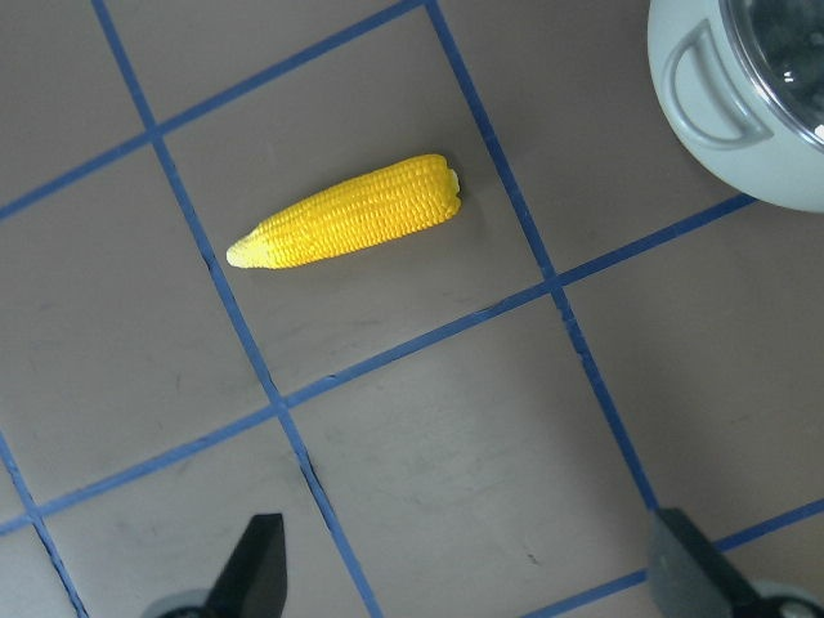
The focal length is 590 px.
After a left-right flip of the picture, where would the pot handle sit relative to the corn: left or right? left
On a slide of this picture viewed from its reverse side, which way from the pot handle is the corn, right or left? right
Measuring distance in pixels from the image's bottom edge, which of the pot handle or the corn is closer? the corn
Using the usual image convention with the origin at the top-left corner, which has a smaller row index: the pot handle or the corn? the pot handle
